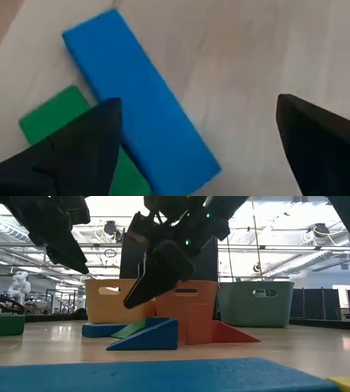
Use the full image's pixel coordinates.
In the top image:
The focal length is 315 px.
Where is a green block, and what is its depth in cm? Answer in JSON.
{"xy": [58, 114], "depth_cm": 13.7}
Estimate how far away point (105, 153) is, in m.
0.087
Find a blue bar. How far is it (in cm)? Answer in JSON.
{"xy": [141, 118], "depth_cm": 13.4}
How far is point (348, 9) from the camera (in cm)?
19.1
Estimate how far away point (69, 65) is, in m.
0.153
